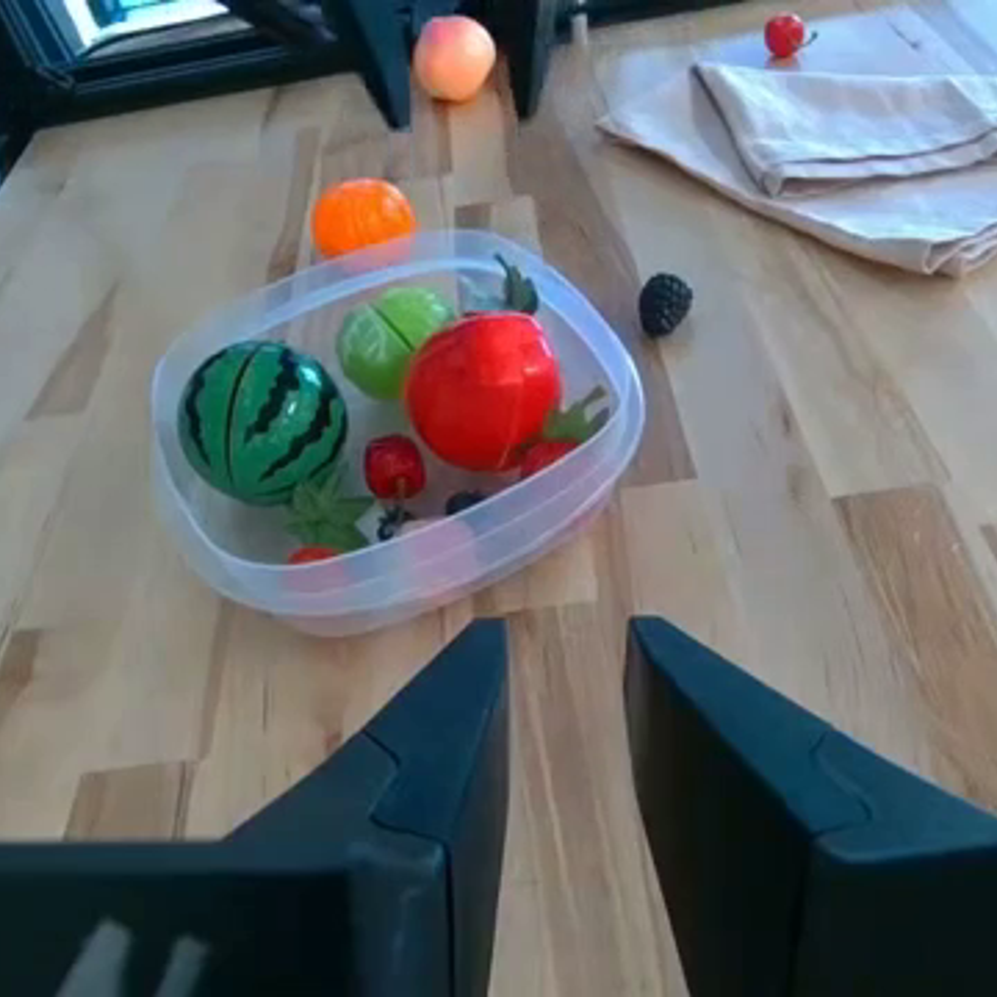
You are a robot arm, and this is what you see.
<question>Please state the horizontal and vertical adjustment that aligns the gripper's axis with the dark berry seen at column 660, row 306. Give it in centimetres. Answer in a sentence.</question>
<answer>To point right at the dark berry seen at column 660, row 306, I need to shift 5.9 cm to the right and 0.0 cm up.</answer>
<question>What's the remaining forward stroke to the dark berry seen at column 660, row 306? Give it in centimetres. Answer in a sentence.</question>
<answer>In the pointing direction, the distance still to close between the jaws and the dark berry seen at column 660, row 306 is 29.3 cm.</answer>
